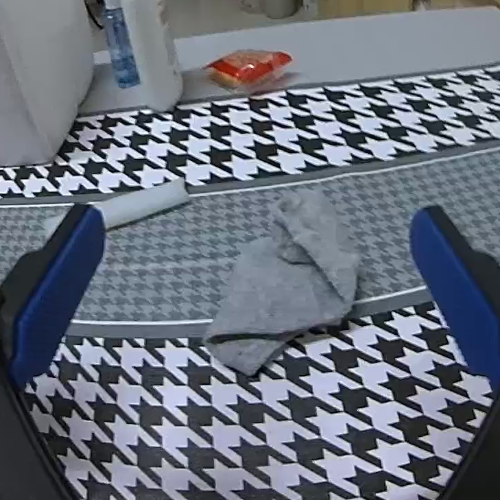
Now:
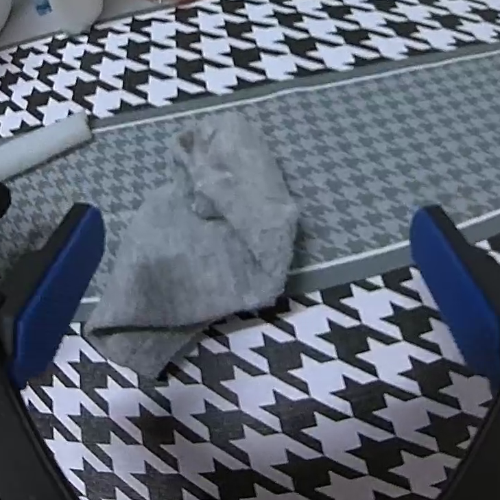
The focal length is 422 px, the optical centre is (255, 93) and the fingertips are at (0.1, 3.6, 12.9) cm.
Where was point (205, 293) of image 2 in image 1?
[297, 311]
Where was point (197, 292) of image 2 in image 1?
[291, 310]
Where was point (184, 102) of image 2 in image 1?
[264, 178]
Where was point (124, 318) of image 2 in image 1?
[237, 328]
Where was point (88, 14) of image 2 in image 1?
[173, 95]
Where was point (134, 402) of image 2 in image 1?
[233, 394]
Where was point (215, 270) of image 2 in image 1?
[305, 296]
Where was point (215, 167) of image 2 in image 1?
[305, 226]
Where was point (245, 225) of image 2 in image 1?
[327, 266]
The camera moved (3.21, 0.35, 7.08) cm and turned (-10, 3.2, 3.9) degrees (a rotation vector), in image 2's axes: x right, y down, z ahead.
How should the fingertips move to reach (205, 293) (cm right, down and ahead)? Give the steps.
In image 1: (297, 311)
Lens distortion: too large to triangulate
Depth ~ 13.0 cm
Right of the camera ~ -1.7 cm
Down from the camera ~ 6.7 cm
Offset = (right, down, depth) - fingertips = (-1.7, 6.7, 13.0) - (0.1, 3.6, 12.9) = (-1.8, 3.1, 0.1) cm
Between the fingers? no
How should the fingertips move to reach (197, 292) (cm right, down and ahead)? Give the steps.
In image 1: (291, 310)
Lens distortion: too large to triangulate
Depth ~ 13.0 cm
Right of the camera ~ -2.0 cm
Down from the camera ~ 6.7 cm
Offset = (right, down, depth) - fingertips = (-2.0, 6.7, 13.0) - (0.1, 3.6, 12.9) = (-2.1, 3.1, 0.1) cm
Between the fingers? no
